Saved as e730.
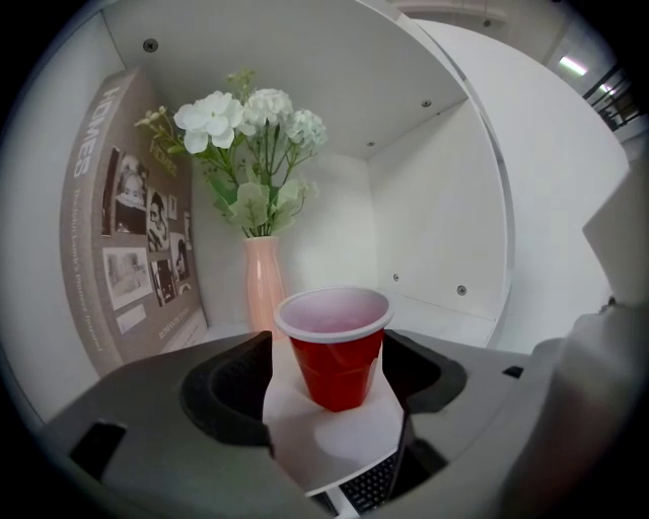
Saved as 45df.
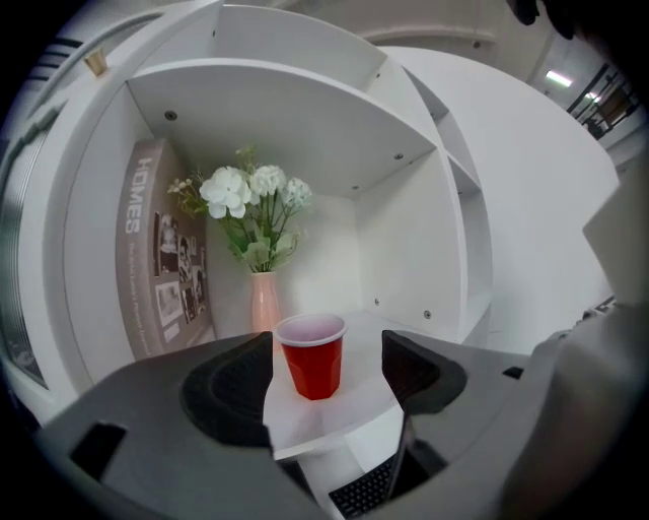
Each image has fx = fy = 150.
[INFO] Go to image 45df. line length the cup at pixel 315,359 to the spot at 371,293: 0.270 m
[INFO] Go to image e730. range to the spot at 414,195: 0.227 m
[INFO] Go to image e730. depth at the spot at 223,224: 0.207 m
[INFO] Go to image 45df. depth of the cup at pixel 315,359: 0.113 m
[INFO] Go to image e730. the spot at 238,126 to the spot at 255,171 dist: 0.048 m
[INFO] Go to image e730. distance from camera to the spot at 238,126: 0.083 m
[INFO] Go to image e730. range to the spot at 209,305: 0.204 m
